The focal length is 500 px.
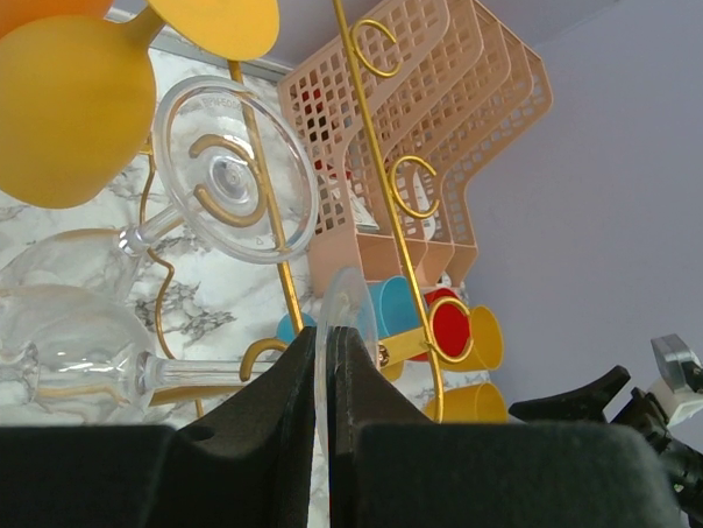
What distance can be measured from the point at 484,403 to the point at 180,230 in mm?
422

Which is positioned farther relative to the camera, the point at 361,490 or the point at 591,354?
the point at 591,354

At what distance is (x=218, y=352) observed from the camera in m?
0.54

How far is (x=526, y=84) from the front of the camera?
0.73m

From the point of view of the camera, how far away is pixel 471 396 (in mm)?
602

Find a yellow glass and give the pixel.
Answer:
(50, 110)

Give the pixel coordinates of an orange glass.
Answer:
(4, 5)

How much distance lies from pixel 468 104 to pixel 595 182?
323 mm

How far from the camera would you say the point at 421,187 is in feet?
2.74

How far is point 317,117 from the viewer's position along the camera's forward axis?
2.252 ft

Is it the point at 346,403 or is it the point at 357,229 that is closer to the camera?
the point at 346,403

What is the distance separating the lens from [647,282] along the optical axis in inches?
32.85

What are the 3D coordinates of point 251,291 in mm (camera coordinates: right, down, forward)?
(-118, 33, 598)

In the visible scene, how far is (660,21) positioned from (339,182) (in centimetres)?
59.7

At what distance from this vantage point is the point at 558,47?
0.90 m

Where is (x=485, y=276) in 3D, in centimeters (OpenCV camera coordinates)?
(27.0, 2.6, 101.5)

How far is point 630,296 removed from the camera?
0.85 meters

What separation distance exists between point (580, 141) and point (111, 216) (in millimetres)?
769

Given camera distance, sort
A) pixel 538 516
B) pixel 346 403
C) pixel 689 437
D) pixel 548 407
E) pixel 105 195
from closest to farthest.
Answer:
pixel 538 516 → pixel 346 403 → pixel 105 195 → pixel 548 407 → pixel 689 437
